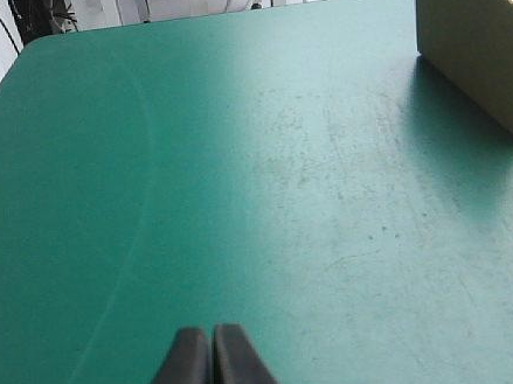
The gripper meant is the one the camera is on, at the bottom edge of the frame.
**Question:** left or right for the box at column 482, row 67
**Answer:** right

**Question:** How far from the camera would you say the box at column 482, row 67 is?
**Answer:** 46.7 cm

